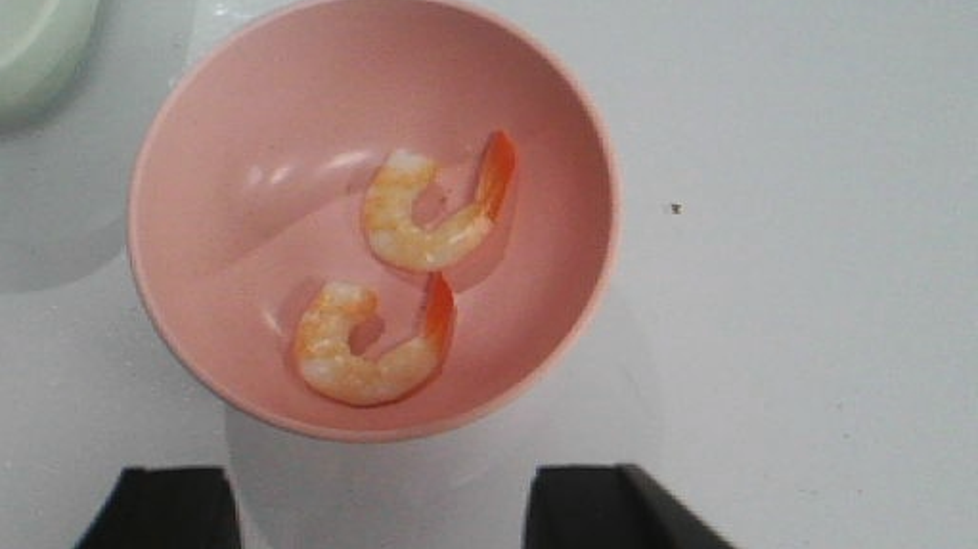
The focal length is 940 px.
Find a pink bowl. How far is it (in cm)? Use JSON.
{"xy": [265, 148], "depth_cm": 30.0}
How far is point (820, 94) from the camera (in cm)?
32.8
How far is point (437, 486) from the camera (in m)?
0.291
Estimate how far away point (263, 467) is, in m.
0.296
